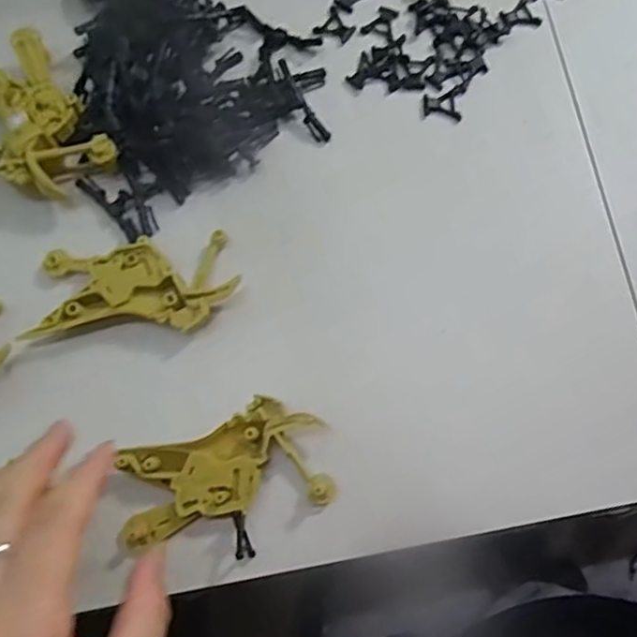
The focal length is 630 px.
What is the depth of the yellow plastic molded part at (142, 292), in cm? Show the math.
Edges: (17, 338), (226, 236)
Actual span ≈ 11.6 cm
Span in the image = sqrt((226 - 17)^2 + (338 - 236)^2) = 233 px
Depth = focal length * actual span / span in the image = 630 * 11.6 / 233 = 31.4 cm
